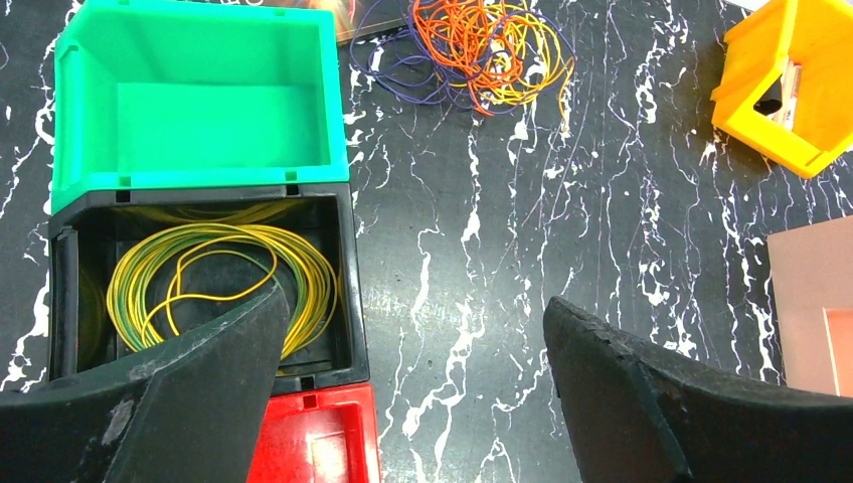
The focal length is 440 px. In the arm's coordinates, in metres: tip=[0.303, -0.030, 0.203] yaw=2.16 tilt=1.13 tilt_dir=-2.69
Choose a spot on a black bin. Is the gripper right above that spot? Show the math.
Black bin: at (344, 292)
Spot straight below the gripper: (362, 319)
Gap right in the picture ~ -0.011 m
Gap up in the picture ~ 0.017 m
Picture right, in the arm's axes = (cos(yaw), sin(yaw)) = (cos(2.16), sin(2.16)) = (-0.556, 0.831)
Picture up, in the arm's axes = (-sin(yaw), cos(yaw)) = (-0.831, -0.556)
Move = gap right * picture right + gap up * picture up = -0.011 * (-0.556, 0.831) + 0.017 * (-0.831, -0.556) = (-0.008, -0.019) m
Goal = tip + move = (0.303, -0.030) + (-0.008, -0.019) = (0.295, -0.049) m
Distance to move = sqrt((-0.008)**2 + (-0.019)**2) = 0.021 m
Lined up (within 0.02 m)? 0.021 >= 0.02, so no
